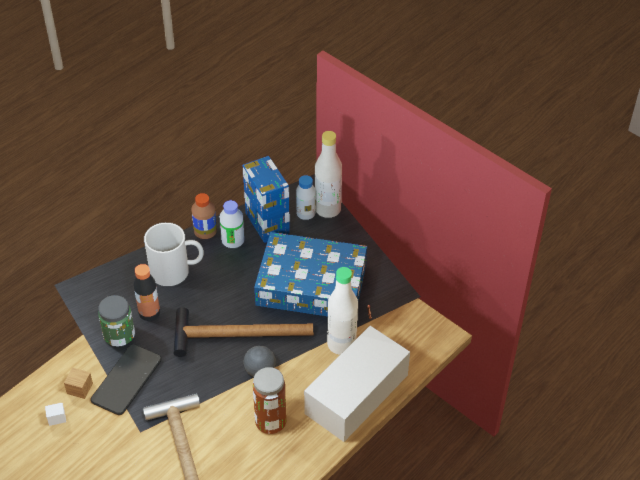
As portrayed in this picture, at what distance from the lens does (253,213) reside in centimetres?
267.6

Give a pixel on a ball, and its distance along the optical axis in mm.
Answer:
(258,359), 2393 mm

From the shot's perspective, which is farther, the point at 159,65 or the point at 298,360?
the point at 159,65

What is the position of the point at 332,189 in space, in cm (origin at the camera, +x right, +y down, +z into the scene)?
(2.8, -11.3, 266.2)

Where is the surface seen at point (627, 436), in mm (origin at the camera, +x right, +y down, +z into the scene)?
(788, 503, 3048)

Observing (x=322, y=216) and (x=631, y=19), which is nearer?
(x=322, y=216)

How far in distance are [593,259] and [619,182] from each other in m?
0.33

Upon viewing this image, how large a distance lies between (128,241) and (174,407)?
1.19m

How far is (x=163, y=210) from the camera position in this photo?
355.8 centimetres

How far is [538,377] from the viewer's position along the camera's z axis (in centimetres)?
316.7

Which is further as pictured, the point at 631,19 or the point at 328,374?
the point at 631,19

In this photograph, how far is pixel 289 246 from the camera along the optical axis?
8.491ft

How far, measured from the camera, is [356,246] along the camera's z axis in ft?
8.49

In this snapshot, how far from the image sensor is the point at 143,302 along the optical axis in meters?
2.49

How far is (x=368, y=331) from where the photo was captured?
7.919 feet

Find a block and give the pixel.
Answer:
(55, 414)

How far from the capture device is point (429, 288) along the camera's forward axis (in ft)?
9.39

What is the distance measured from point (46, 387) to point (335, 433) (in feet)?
1.96

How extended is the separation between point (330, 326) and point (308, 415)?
0.19 m
